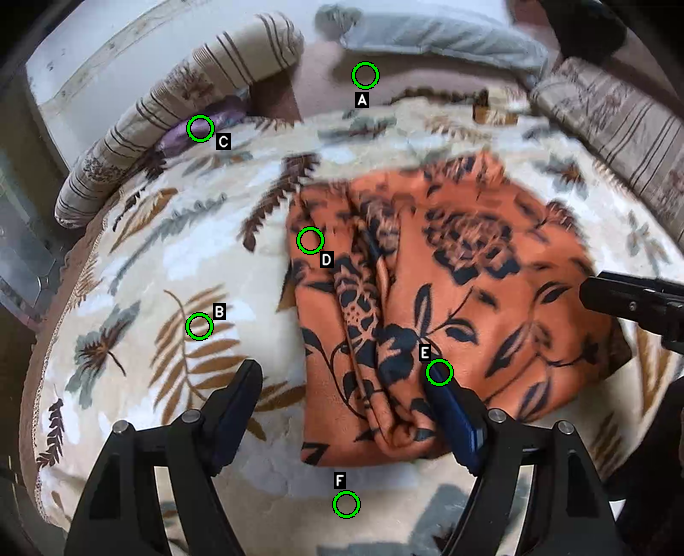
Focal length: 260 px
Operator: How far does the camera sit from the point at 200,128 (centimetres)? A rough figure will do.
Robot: 39
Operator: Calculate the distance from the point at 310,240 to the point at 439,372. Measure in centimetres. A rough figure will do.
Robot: 13
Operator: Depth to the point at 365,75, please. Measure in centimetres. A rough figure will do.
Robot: 42
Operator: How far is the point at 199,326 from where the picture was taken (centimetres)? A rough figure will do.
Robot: 21
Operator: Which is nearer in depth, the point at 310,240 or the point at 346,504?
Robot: point at 346,504
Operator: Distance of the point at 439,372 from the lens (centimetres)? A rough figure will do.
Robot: 9
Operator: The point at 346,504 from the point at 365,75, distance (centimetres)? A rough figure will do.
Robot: 67
